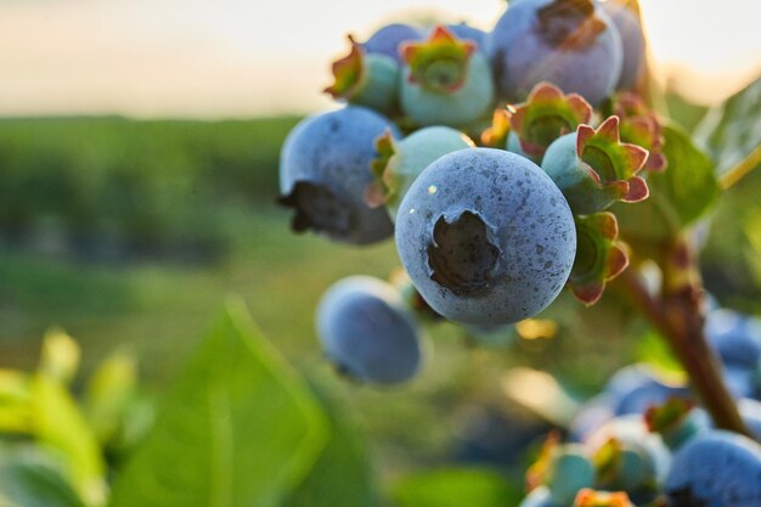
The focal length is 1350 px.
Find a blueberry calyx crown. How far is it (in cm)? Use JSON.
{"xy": [596, 255], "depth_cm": 12.1}
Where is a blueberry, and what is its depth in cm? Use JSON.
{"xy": [485, 237], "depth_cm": 11.2}
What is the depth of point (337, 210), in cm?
14.0
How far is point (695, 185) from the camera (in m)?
0.15
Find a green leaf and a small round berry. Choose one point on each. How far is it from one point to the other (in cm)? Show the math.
Green leaf: at (670, 195), depth ≈ 15.6 cm
Small round berry: at (334, 175), depth ≈ 13.9 cm
Difference across the image ≈ 3.8 cm
Depth difference = 15.6 - 13.9 = 1.7 cm
Total distance = sqrt(difference across the image^2 + depth difference^2) = sqrt(3.8^2 + 1.7^2) = 4.2 cm
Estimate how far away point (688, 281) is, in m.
0.16
